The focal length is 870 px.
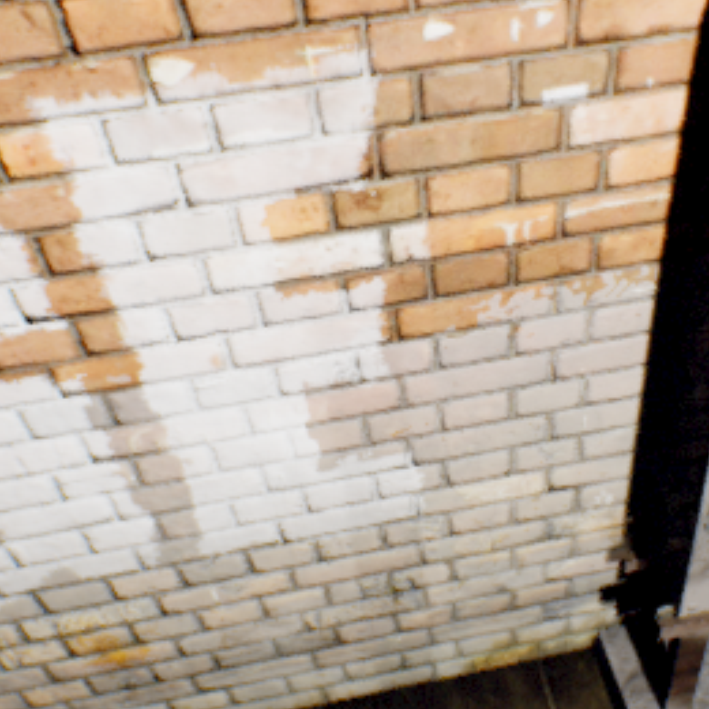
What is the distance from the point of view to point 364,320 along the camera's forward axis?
63.9 inches

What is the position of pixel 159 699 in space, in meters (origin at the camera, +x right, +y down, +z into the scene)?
(-0.50, 0.90, 2.40)

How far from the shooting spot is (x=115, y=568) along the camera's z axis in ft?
6.64

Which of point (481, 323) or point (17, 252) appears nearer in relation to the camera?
point (17, 252)

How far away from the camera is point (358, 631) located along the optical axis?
7.62 ft

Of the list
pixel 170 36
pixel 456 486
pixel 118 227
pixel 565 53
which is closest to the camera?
pixel 170 36

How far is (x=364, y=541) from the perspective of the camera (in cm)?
208

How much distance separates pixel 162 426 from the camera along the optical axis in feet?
5.73

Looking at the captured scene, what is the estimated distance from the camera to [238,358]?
65.0 inches

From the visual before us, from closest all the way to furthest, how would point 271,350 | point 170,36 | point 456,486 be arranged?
point 170,36 < point 271,350 < point 456,486

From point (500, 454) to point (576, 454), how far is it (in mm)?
185

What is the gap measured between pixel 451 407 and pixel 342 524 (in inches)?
16.4

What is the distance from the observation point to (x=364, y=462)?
1893 mm

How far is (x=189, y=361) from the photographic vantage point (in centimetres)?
164

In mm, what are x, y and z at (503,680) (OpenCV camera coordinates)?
(431, 916, 2504)

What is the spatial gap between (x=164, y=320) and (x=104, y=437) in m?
0.32

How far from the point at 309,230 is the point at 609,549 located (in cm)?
128

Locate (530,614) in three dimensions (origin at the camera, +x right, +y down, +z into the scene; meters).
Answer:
(0.49, 0.70, 2.39)

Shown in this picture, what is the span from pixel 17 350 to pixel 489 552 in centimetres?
121

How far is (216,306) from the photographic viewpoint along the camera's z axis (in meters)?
1.56

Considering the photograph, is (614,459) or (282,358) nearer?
(282,358)

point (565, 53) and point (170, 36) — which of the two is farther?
point (565, 53)

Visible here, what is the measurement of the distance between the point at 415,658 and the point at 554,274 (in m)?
1.31
